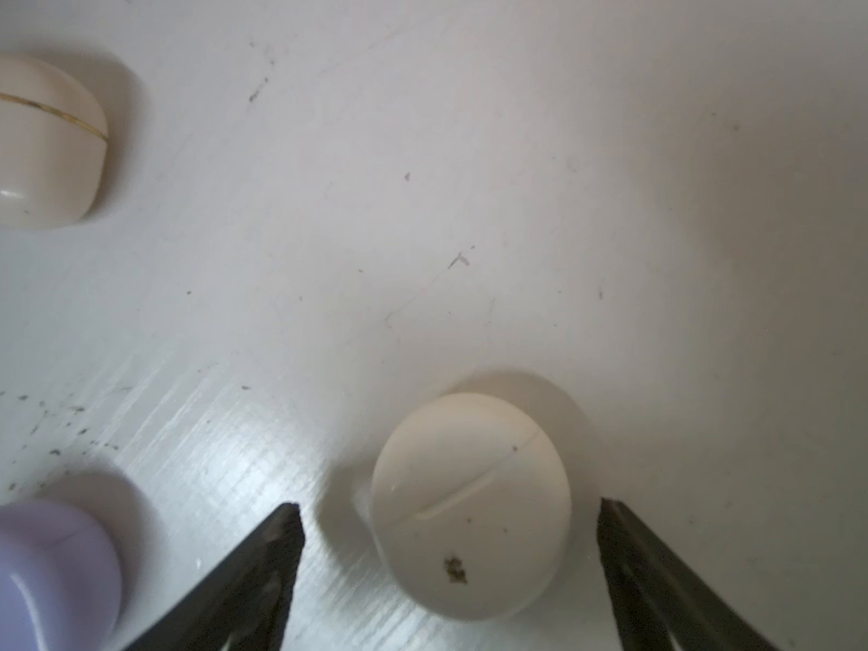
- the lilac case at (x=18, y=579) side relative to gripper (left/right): left
